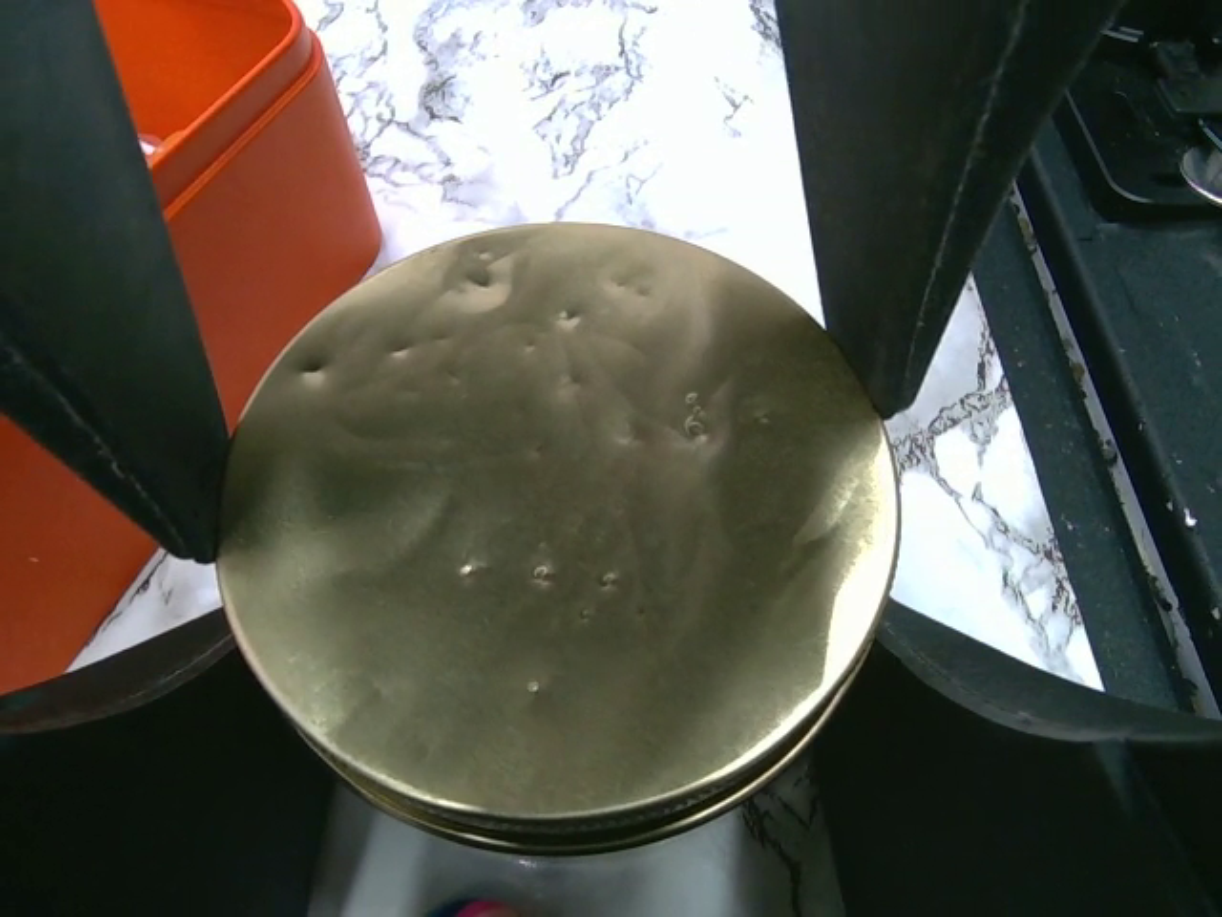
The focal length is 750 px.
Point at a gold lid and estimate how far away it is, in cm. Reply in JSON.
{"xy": [556, 535], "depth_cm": 8.4}
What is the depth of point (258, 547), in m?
0.084
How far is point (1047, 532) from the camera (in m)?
0.159
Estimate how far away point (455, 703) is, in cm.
7.5
